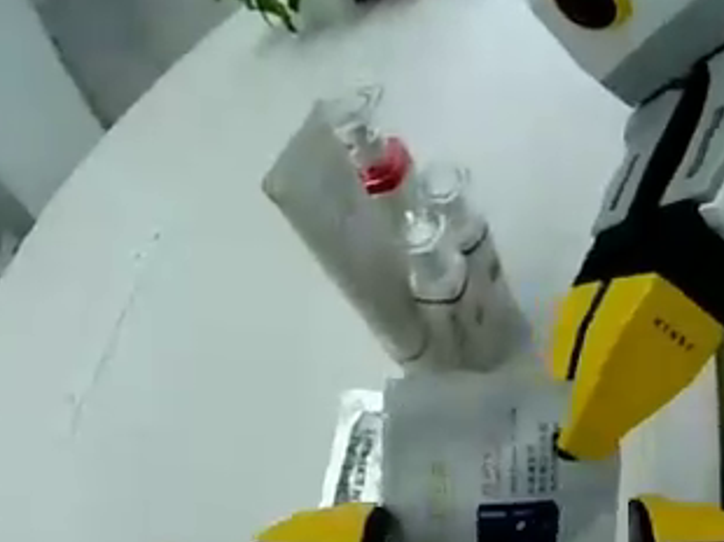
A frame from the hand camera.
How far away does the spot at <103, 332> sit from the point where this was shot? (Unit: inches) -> Around 20.8in.
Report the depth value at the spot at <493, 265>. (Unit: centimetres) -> Around 28.9cm.
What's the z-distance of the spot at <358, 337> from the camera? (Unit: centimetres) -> Around 37.1cm.
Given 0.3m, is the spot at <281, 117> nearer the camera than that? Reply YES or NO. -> NO.
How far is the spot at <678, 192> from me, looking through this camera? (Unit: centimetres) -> Around 10.6cm.
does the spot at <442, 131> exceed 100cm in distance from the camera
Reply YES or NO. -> NO.
